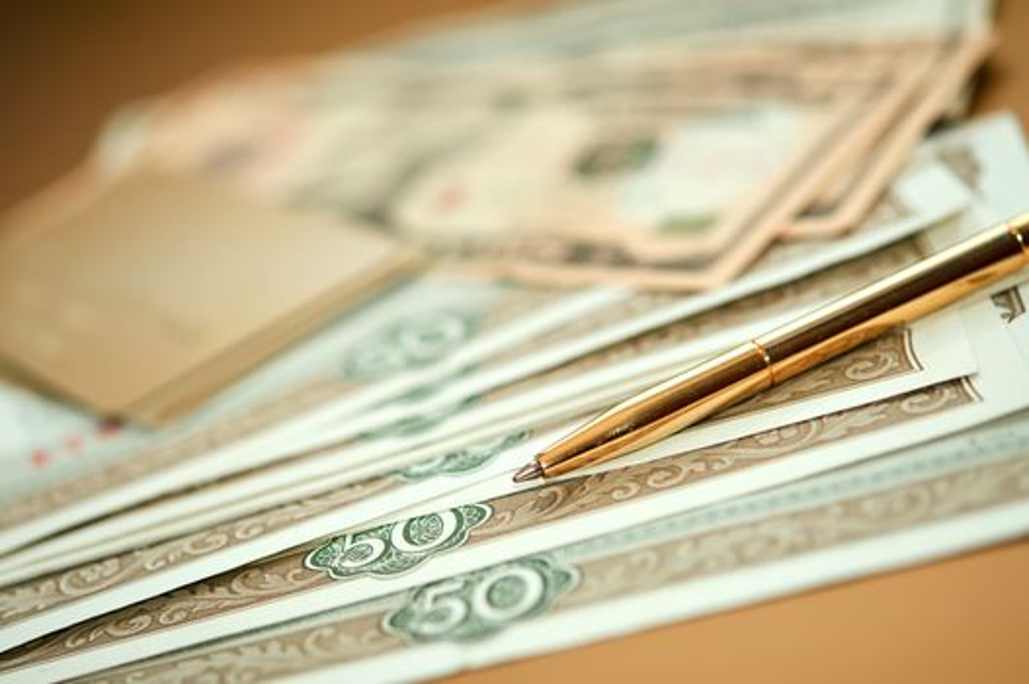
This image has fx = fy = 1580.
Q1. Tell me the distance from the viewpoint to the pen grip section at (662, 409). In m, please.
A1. Seen from the camera, the pen grip section at (662, 409) lies at a depth of 0.281 m.

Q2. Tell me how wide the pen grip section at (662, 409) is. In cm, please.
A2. A gripper closing on the pen grip section at (662, 409) needs an opening of about 0.9 cm.

